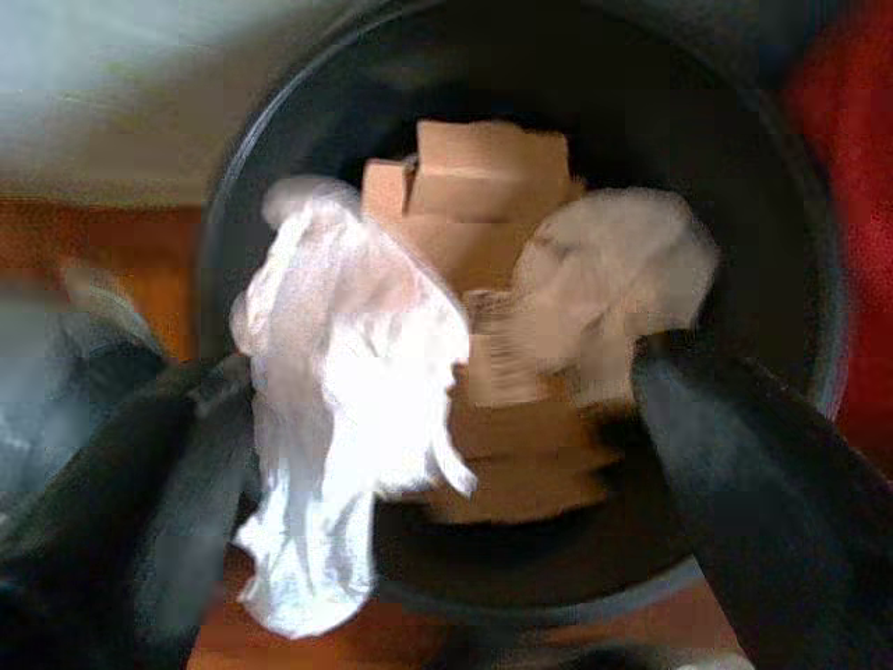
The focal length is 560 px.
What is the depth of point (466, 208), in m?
0.340
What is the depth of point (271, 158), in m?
0.274
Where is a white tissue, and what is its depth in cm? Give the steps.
Pixel: (352, 335)
Endpoints: (254, 409), (448, 405)
Apparent size = √((448 − 254)² + (409 − 405)²) = 194 px
Actual size ≈ 3.2 cm
Distance = focal length × actual size ÷ apparent size = 560 × 3.2 ÷ 194 = 9.2 cm
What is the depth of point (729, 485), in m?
0.074
